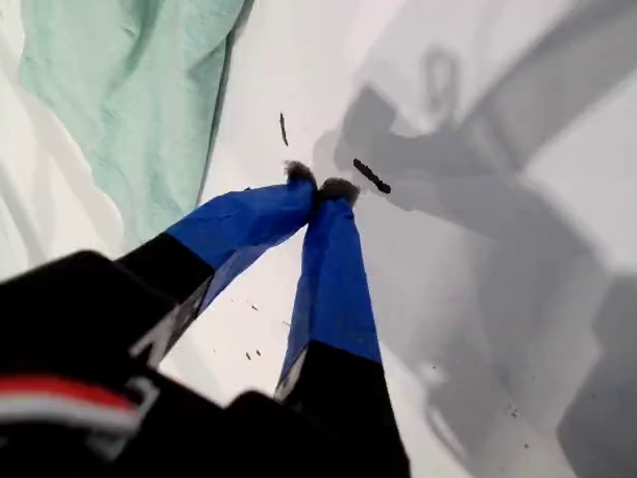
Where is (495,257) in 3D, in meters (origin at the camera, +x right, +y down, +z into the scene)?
(0.047, 0.005, 0.138)

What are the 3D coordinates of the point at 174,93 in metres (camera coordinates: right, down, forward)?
(-0.058, -0.059, 0.208)

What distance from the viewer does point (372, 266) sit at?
0.550 ft

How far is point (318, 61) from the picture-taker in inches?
6.08

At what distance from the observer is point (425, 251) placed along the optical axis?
0.15m

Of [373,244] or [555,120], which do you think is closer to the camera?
[555,120]

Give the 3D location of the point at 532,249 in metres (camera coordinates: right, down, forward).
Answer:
(0.054, 0.003, 0.130)

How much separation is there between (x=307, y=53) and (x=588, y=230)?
3.65 inches

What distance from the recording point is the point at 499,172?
0.420ft

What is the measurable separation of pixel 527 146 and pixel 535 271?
0.03 metres

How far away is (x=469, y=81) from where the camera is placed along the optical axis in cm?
12.4

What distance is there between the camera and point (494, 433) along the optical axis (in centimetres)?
16.0

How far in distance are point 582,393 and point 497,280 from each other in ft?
0.12

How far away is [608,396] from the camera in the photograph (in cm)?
13.3

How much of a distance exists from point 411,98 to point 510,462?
0.12 m

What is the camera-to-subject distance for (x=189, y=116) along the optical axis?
20.6cm

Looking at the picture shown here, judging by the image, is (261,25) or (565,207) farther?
(261,25)

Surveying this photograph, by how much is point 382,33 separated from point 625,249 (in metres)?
0.08

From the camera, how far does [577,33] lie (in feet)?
0.35
